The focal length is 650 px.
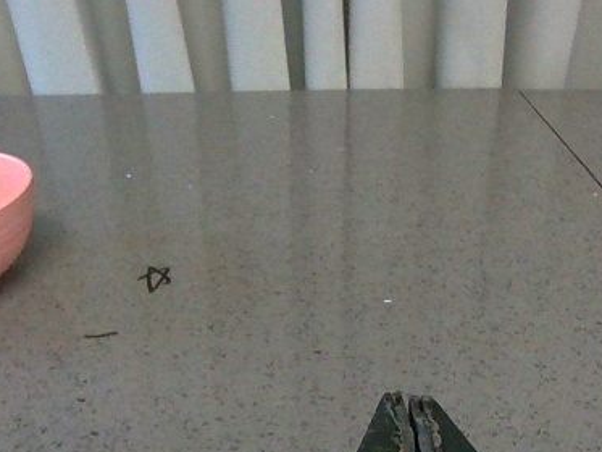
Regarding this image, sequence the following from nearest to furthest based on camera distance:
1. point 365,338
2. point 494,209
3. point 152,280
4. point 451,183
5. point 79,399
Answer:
point 79,399 < point 365,338 < point 152,280 < point 494,209 < point 451,183

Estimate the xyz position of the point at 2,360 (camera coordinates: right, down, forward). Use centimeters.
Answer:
(-14.5, 6.6, 31.4)

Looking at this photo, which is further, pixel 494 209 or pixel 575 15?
pixel 575 15

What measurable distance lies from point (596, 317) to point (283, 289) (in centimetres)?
16.9

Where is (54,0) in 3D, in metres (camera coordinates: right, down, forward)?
(-0.259, -0.236, 0.701)

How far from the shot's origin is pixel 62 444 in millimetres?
264

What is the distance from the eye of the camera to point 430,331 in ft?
1.055

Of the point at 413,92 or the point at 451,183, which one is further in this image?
the point at 413,92

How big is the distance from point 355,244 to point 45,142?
13.44 inches

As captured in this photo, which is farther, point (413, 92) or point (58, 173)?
point (413, 92)

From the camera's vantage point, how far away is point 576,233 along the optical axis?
0.410 m

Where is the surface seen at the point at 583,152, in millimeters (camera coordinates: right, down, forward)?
(241, -63, 539)

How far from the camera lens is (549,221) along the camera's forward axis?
0.426m

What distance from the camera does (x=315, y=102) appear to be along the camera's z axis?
0.677m

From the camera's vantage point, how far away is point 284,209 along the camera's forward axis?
458 mm

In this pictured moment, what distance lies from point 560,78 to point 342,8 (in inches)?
10.36

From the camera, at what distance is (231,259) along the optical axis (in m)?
0.395

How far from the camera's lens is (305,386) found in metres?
0.289

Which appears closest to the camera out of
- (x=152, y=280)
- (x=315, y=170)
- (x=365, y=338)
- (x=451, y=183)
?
(x=365, y=338)

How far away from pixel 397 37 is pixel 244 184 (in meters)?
0.311

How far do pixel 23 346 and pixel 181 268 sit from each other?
99mm

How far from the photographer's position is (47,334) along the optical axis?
33.1 centimetres

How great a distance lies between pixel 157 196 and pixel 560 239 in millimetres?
286
